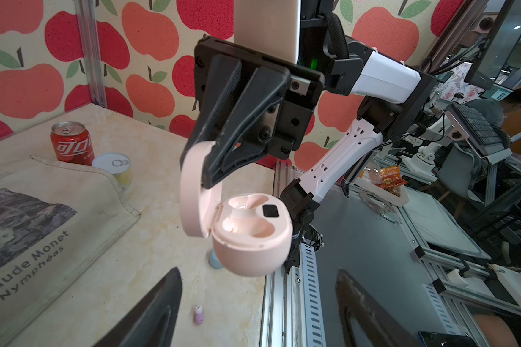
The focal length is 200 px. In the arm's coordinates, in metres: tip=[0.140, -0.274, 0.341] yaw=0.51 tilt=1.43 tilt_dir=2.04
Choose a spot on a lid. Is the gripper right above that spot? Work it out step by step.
Lid: pixel (197, 191)
Spot straight below the gripper: (258, 277)
Error right in the image ≈ -0.036 m
Error up in the image ≈ 0.013 m
Image right, in the arm's axes = (cos(yaw), sin(yaw)) = (cos(0.51), sin(0.51)) = (0.873, 0.488)
Image up, in the arm's axes = (-sin(yaw), cos(yaw)) = (-0.488, 0.873)
Move = error right × image right + error up × image up = -0.036 × (0.873, 0.488) + 0.013 × (-0.488, 0.873) = (-0.038, -0.006) m
Target = tip + move = (0.140, -0.274) + (-0.038, -0.006) = (0.102, -0.280) m
Length of the move = √((-0.038)² + (-0.006)²) = 0.038 m
Lined up (within 0.02 m)? 0.038 ≥ 0.02, so no
